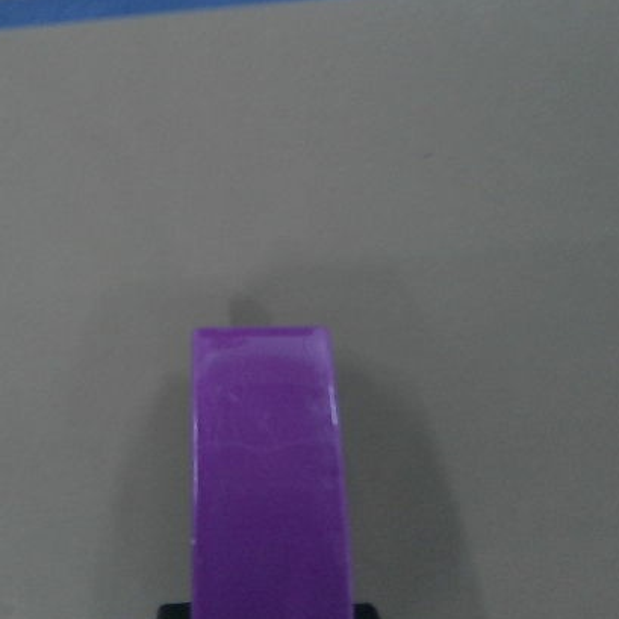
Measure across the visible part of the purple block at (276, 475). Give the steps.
True size ≈ 3.0 cm
Endpoints: (194, 475), (342, 475)
Size in the image = 342 − 194 = 148 px
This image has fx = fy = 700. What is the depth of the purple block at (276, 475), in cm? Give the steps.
Depth = focal length × true size / size in the image = 700 × 3.0 / 148 = 14.2 cm
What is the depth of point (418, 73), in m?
0.20
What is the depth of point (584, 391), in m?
0.19
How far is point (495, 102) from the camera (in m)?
0.20
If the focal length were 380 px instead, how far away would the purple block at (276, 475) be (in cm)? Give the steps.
Depth = focal length × true size / size in the image = 380 × 3.0 / 148 = 7.7 cm
